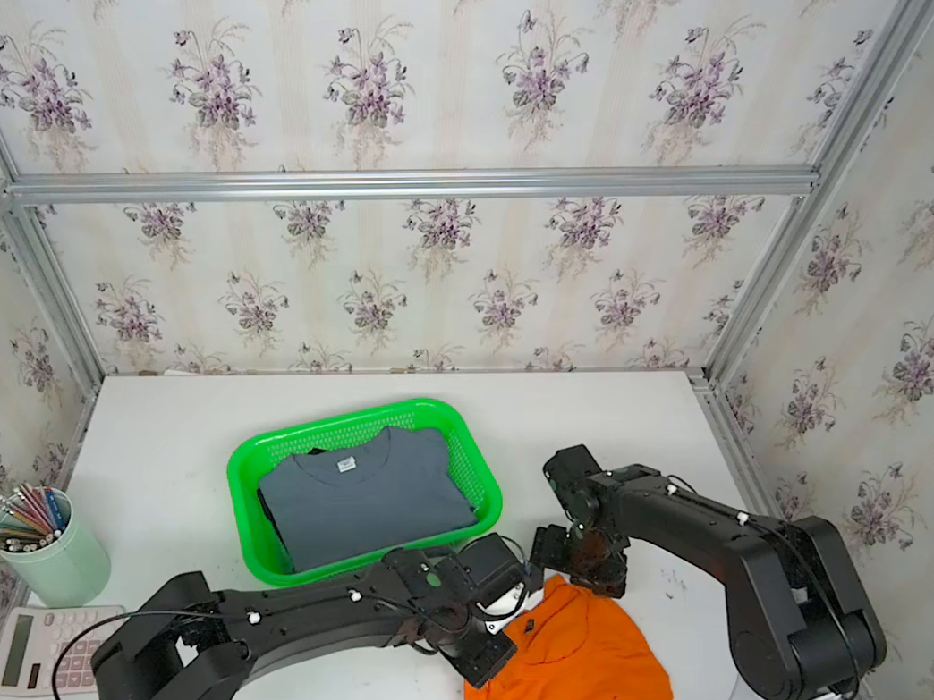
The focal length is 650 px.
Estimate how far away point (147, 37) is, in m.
0.840
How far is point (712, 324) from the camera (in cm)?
120.0
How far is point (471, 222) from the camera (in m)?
1.050
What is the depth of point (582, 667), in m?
0.872
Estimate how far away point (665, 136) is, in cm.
94.7
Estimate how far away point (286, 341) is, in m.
1.217
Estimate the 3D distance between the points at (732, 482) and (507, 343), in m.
0.452
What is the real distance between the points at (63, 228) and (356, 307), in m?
0.489
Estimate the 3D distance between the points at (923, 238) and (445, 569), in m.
0.747
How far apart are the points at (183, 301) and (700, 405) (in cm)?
95.2
